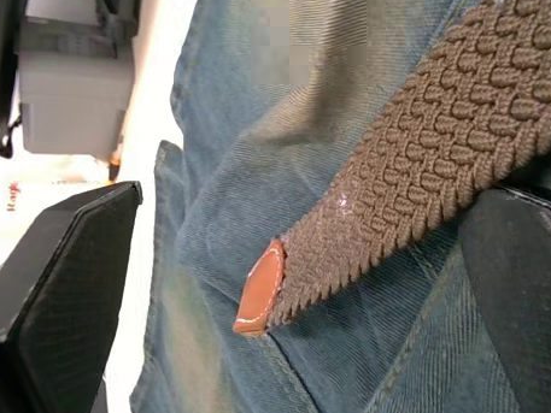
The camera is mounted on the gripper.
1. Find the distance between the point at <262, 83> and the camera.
approx. 7.5 in
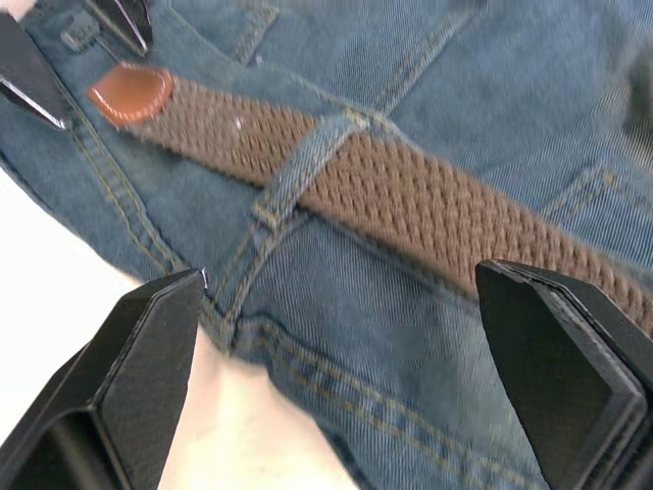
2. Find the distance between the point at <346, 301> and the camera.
approx. 4.5 in
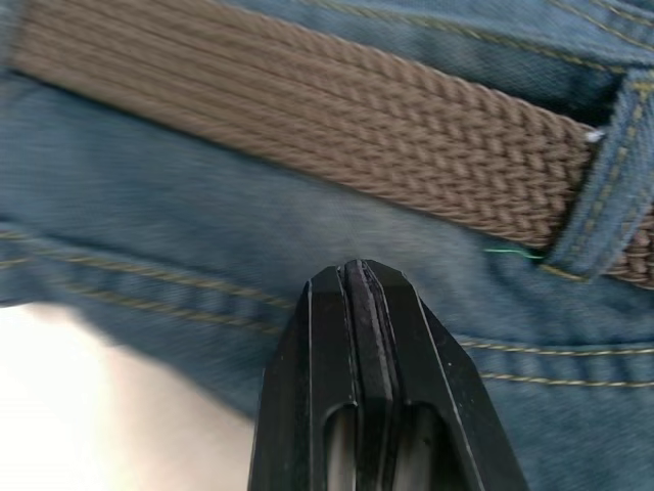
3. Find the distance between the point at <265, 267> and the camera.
approx. 3.8 in
